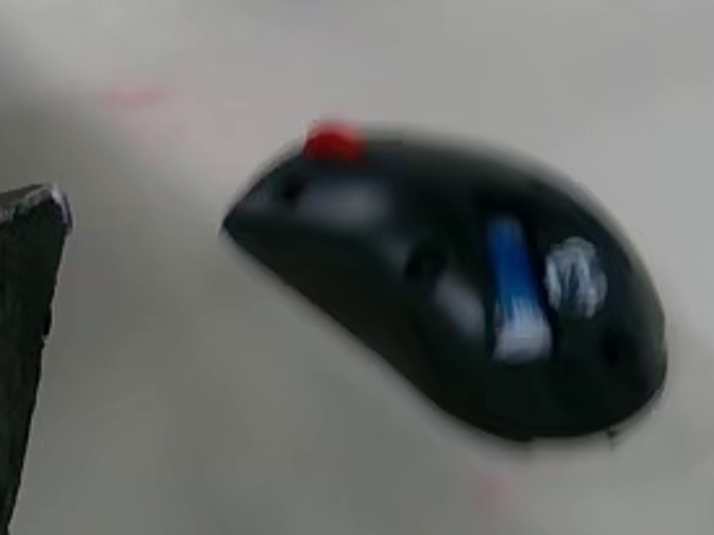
> When you look at this photo, can you tell me which of the two, point (167, 211) or point (525, 409), is positioned farther away from the camera that took it?
Point (167, 211)
> Estimate the camera's range to point (346, 450). A rough figure will do. Write numbers in words.
Twenty-one centimetres
> camera to point (245, 502) longer than camera to point (177, 292)? (yes/no)
No
> How far is point (567, 525) from where the picture was taken? A rough figure will do. Write numbers in words.
Nineteen centimetres
